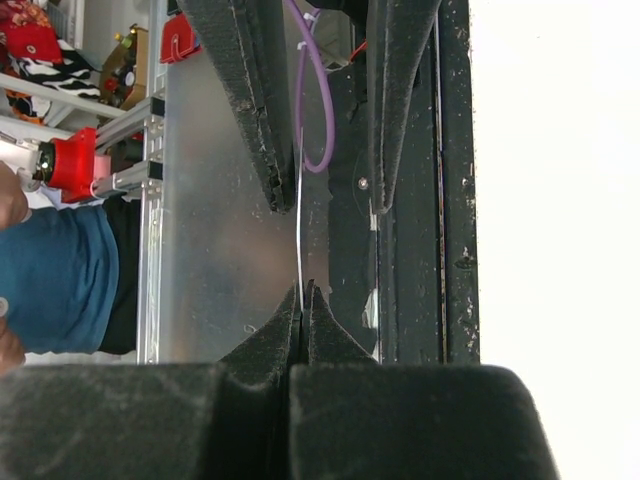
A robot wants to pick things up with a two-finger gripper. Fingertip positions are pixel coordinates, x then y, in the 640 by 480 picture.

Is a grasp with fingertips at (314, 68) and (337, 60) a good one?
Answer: Yes

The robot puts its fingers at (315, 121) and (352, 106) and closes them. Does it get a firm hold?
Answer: Yes

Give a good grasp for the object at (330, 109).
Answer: [[319, 101], [341, 93]]

